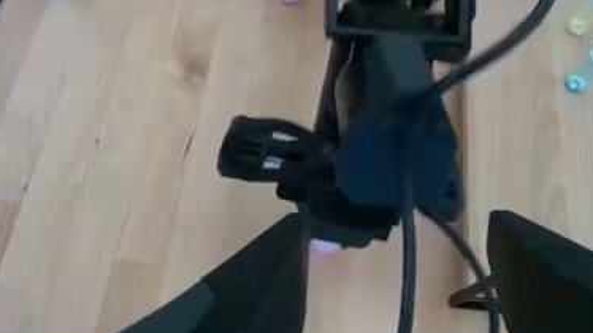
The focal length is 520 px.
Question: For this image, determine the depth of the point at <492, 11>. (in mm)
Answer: 572

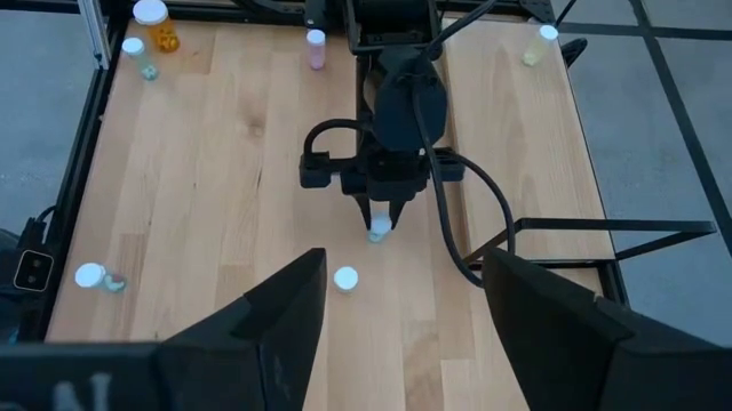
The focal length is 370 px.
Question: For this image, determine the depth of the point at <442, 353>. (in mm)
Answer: 464

